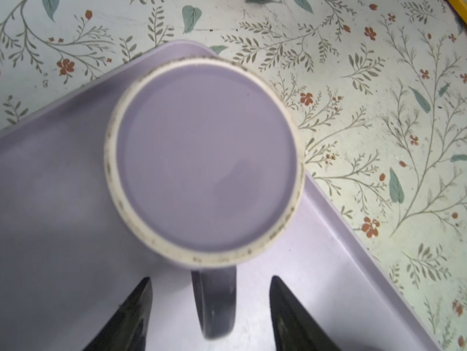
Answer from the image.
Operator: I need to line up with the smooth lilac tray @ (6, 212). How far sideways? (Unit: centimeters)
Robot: left 13.3
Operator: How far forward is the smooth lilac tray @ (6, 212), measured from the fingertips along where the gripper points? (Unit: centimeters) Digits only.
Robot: 4.5
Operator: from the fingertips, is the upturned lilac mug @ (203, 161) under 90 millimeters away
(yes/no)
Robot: Yes
